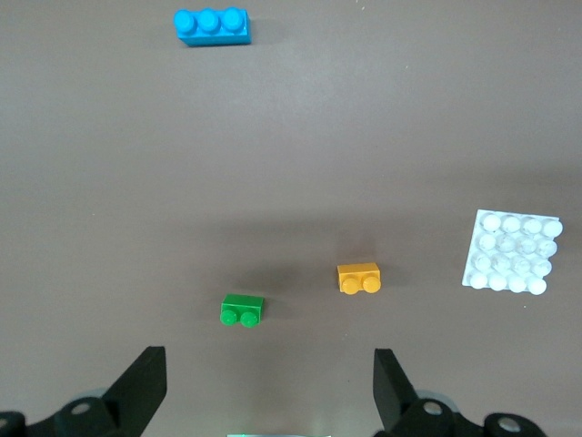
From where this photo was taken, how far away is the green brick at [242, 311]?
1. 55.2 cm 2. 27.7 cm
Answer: 1
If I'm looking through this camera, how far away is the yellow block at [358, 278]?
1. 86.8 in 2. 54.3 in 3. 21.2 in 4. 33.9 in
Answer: 3
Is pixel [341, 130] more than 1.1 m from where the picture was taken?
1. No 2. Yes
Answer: 1
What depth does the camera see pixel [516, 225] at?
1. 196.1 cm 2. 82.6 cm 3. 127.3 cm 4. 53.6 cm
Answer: 4
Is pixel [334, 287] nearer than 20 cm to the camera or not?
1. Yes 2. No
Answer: 2
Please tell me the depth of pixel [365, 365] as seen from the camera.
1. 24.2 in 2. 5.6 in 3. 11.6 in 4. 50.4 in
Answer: 1
